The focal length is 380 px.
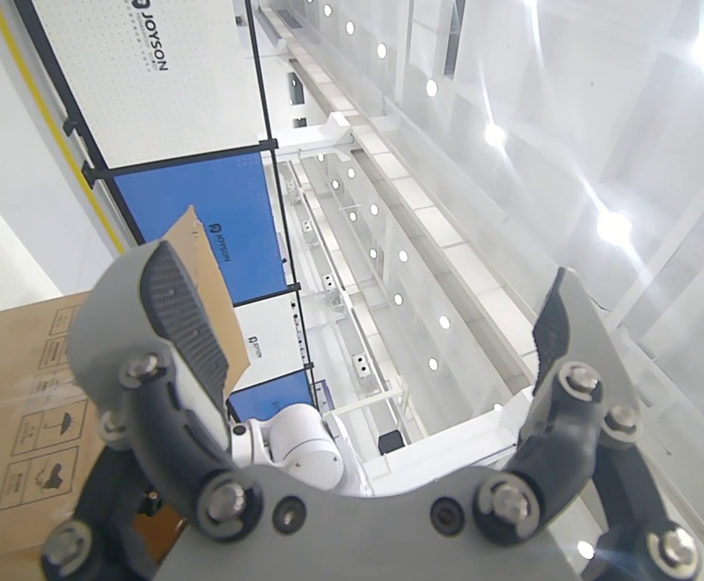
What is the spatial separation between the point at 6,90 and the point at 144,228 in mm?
1207

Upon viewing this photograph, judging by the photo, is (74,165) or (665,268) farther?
(665,268)

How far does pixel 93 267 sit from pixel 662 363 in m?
7.760

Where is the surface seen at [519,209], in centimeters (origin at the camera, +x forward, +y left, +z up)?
(744.1, -346.4, 166.3)

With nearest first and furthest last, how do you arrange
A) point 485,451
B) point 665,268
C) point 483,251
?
point 665,268, point 485,451, point 483,251

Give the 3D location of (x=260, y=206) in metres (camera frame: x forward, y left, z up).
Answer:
(2.840, 0.690, 0.639)

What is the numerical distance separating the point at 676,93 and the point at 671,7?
1104 millimetres

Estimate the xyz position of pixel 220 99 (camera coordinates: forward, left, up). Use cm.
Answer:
(219.5, 80.4, 116.6)

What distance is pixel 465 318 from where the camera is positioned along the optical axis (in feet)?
26.472

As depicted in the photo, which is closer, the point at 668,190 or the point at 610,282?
the point at 668,190

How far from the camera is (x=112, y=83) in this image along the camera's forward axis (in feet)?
6.476

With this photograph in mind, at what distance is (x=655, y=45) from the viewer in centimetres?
428.5

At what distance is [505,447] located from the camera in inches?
275.15

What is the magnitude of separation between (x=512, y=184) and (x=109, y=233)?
7.179 meters

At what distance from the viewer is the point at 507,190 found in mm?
7572

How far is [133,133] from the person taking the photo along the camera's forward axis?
86.10 inches

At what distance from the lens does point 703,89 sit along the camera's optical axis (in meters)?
4.124

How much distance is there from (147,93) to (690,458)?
333.93 inches

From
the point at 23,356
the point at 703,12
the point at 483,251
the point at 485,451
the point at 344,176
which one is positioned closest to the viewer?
the point at 23,356

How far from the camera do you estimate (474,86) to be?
736.9 centimetres

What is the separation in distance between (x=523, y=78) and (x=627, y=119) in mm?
2082

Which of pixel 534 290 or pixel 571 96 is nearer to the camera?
pixel 571 96

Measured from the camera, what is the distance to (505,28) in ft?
20.442
